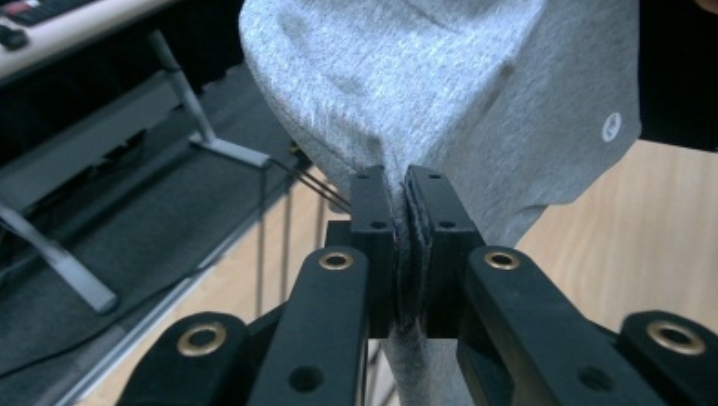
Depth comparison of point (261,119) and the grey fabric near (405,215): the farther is point (261,119).
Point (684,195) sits 43 centimeters from the camera.
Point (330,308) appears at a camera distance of 6 centimeters.
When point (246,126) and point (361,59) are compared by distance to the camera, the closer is point (361,59).
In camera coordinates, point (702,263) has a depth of 37 centimeters.
